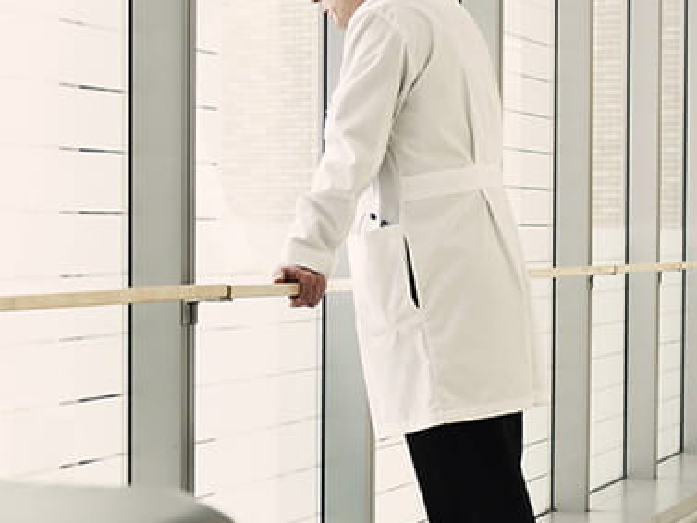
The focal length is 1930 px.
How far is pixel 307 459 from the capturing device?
15.0 ft

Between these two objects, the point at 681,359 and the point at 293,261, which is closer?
the point at 293,261

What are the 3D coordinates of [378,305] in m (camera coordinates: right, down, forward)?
(0.06, 0.09, 3.88)

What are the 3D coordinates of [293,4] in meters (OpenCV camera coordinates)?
(-0.13, -0.60, 4.58)

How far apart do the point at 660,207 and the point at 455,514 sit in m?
4.21

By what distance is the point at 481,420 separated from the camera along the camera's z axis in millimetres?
3861

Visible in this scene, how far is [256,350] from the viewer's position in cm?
428

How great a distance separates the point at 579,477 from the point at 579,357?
1.37 feet

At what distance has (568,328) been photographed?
6653 mm

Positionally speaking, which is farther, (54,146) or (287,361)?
(287,361)

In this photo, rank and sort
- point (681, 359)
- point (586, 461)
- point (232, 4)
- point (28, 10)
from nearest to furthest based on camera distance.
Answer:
point (28, 10), point (232, 4), point (586, 461), point (681, 359)

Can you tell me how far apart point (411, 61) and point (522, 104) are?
2.62 meters

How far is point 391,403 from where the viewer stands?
12.6 feet

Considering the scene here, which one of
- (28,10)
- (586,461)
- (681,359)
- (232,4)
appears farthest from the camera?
(681,359)

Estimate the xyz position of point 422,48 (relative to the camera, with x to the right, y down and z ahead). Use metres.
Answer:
(0.14, -0.41, 3.82)

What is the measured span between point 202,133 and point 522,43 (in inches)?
99.6

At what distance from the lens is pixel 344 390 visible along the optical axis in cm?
461

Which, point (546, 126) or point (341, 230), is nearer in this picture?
point (341, 230)

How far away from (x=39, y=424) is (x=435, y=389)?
0.81 metres

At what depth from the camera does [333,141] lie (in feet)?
12.3

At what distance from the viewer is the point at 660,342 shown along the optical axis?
8258mm

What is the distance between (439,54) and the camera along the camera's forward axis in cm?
385

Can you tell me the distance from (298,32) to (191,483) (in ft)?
4.35
